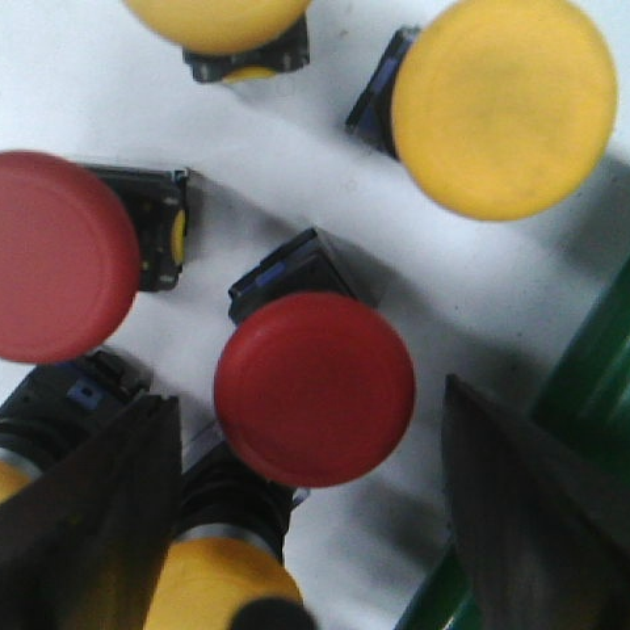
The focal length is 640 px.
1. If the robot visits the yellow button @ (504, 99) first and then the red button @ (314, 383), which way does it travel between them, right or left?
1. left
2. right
1
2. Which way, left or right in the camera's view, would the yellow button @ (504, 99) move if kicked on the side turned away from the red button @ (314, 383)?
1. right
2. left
2
